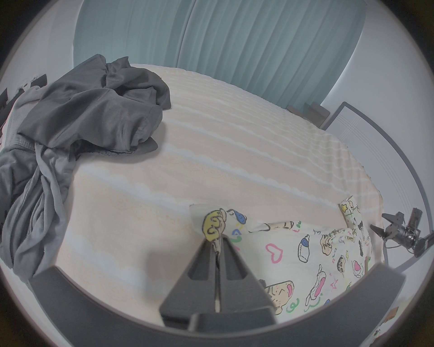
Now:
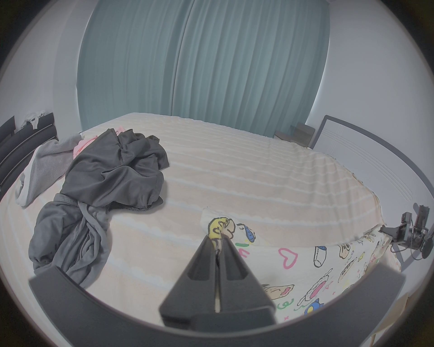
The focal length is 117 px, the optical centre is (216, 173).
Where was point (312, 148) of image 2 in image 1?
[324, 130]
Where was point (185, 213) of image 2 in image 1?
[190, 166]
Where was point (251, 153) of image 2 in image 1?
[268, 117]
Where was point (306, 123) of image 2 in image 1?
[321, 105]
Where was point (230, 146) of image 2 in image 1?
[245, 105]
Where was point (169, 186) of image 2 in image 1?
[168, 129]
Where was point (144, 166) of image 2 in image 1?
[136, 97]
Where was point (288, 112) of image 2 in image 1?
[305, 89]
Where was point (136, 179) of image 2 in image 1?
[116, 99]
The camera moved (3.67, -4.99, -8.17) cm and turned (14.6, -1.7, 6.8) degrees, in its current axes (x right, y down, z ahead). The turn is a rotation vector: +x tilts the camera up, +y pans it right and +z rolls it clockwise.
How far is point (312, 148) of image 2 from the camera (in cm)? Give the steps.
Match in image 1: (324, 130)
Lens distortion: too large to triangulate
Depth by eye ≈ 109.4 cm
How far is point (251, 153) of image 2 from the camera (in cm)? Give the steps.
Match in image 1: (268, 117)
Lens distortion: too large to triangulate
Depth by eye ≈ 59.0 cm
